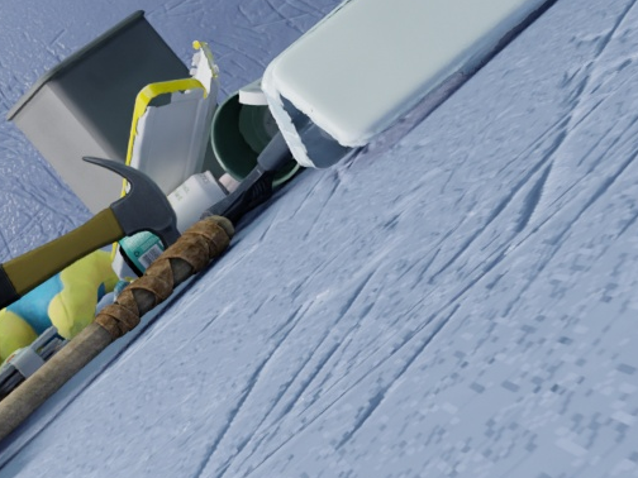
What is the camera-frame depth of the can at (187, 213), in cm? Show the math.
Edges: (114, 270), (216, 178)
Physical span across the line of sight: about 11.6 cm
Span in the image = sqrt((216 - 114)^2 + (270 - 178)^2) = 137 px
Focal length: about 1160 px
Distance from the camera = focal length * physical span / span in the image = 1160 * 11.6 / 137 = 98.2 cm
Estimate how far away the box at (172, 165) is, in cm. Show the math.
Edges: (202, 42), (119, 278)
Physical span across the line of sight: about 21.6 cm
Span in the image = sqrt((202 - 119)^2 + (278 - 42)^2) = 250 px
Distance from the camera = focal length * physical span / span in the image = 1160 * 21.6 / 250 = 100.2 cm
